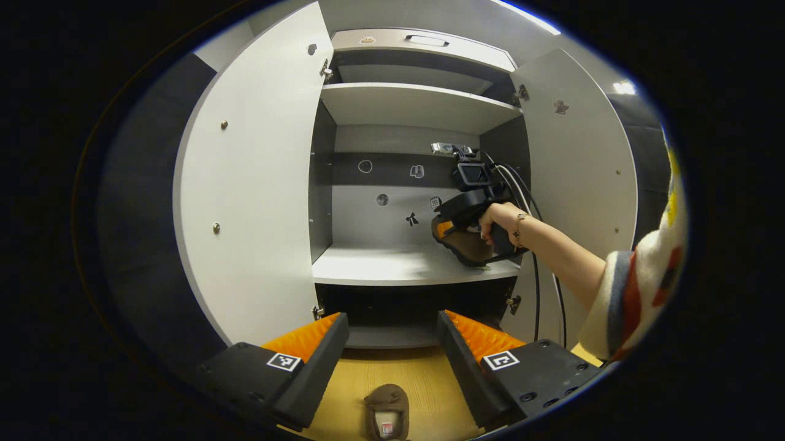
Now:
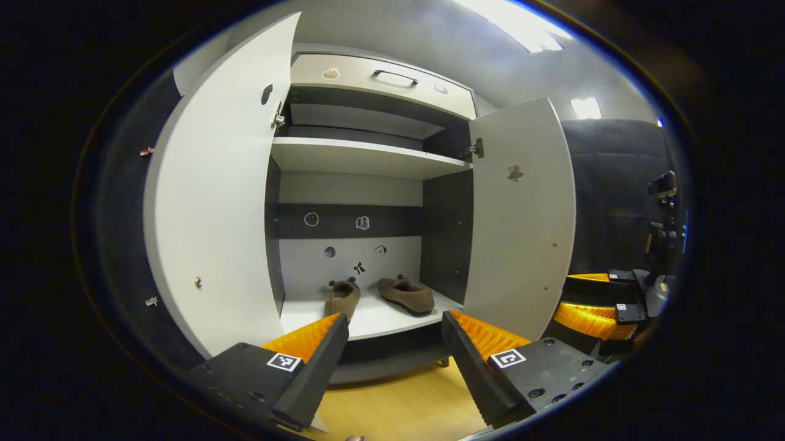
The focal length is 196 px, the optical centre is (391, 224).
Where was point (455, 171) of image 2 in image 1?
[507, 119]
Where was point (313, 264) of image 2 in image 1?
[364, 211]
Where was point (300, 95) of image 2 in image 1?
[345, 58]
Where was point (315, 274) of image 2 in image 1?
[365, 221]
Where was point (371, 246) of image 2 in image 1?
[426, 196]
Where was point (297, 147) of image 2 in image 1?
[345, 91]
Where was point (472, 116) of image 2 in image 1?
[511, 69]
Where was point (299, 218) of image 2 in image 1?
[353, 165]
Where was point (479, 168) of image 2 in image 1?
[528, 110]
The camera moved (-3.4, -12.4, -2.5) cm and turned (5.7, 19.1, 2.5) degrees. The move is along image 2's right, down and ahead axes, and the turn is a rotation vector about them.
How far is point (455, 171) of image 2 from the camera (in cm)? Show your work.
In image 1: (507, 119)
Lens distortion: too large to triangulate
Estimated depth: about 54.6 cm
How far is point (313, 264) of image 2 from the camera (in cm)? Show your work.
In image 1: (364, 211)
Lens distortion: too large to triangulate
Estimated depth: about 58.6 cm
